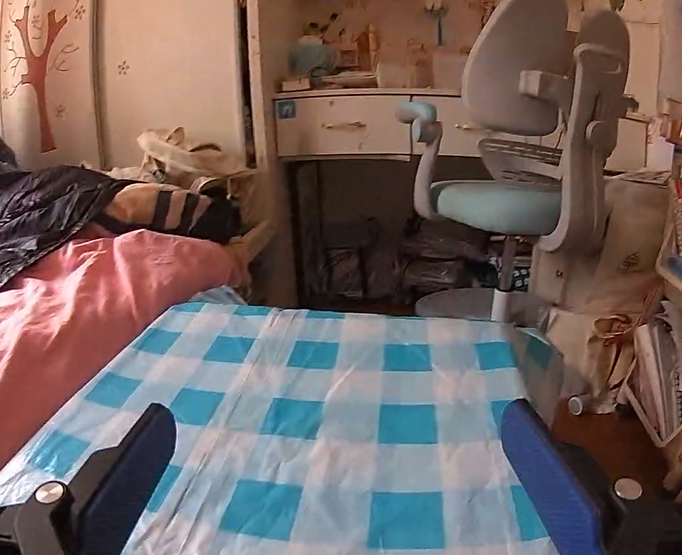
**Point to a grey chair.**
(x=529, y=130)

**Pixel (x=234, y=269) is how far from the camera?**
82.6 cm

